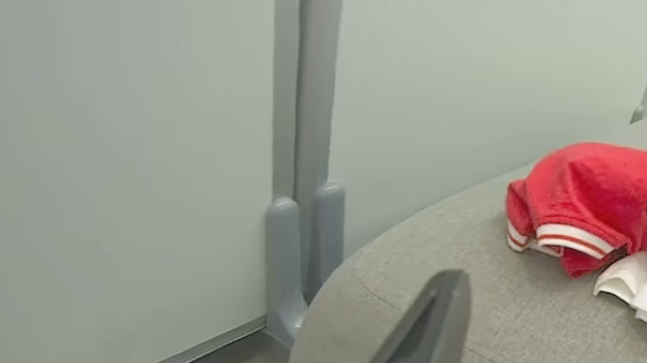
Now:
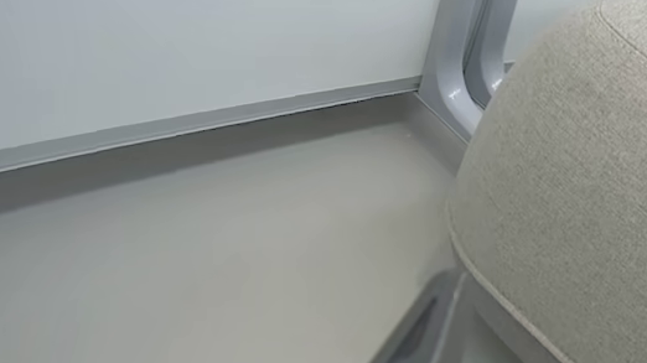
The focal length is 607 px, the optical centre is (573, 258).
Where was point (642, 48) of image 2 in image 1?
[385, 297]
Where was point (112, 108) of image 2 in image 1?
out of view
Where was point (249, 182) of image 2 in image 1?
out of view
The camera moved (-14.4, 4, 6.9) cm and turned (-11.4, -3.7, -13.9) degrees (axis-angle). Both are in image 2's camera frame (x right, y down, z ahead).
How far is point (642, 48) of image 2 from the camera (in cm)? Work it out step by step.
Match in image 1: (385, 297)
Lens distortion: small
With the camera's turn undone = (385, 297) rotated by (11.4, 3.7, 13.9) degrees = (435, 136)
Shift in x = 435 − 642 = -207 px
Pixels from centre = 435 − 573 = -138 px
Depth = (focal length × move right − pixels from centre × move ahead) / shift = (607 × (-14.4) − (-138) × 6.9) / (-207) = (-8740.8 − (-952.2)) / (-207) = -7788.6 / (-207) = 37.6 cm
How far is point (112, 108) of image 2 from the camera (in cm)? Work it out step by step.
Match in image 1: out of view, so can't triangulate
Depth ≈ 45.8 cm
